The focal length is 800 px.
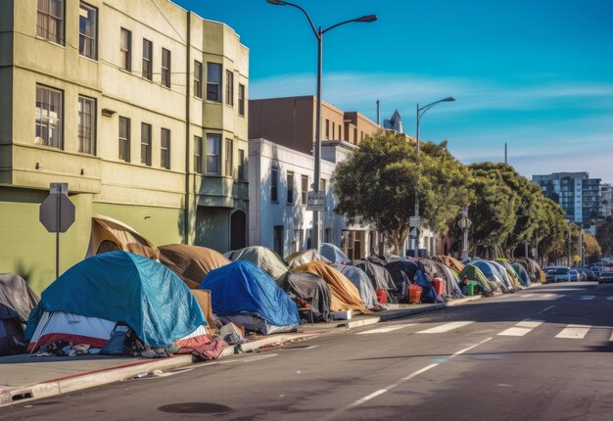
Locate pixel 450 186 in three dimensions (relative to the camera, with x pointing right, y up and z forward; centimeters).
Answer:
(813, 135, 4494)

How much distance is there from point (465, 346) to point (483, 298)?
24.7m

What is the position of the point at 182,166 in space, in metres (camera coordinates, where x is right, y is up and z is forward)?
(-4.83, 1.70, 31.11)

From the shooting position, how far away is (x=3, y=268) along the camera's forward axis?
20.9 metres

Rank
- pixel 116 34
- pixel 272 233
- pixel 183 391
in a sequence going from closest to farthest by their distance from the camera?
pixel 183 391, pixel 116 34, pixel 272 233

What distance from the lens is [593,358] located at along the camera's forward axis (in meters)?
15.1

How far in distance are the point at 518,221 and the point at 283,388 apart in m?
70.4

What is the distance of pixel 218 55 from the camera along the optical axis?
3259 centimetres

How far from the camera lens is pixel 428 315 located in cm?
2786

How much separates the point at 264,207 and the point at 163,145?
9.14 meters

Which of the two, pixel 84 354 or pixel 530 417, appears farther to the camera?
pixel 84 354

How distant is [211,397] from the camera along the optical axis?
1066 cm

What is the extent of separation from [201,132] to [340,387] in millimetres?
22039

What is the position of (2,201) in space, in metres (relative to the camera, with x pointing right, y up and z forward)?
(-7.96, 0.24, 20.91)

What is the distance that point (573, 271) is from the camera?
71.3 m

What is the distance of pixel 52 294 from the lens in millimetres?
15773

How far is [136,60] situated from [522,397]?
20.9 m

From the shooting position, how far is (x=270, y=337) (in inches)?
742

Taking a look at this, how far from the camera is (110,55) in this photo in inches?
1040

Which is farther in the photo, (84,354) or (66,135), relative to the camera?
(66,135)

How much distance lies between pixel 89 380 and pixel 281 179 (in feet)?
92.9

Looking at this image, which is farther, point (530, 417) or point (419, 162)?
point (419, 162)

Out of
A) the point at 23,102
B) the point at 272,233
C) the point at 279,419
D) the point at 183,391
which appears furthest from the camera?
the point at 272,233
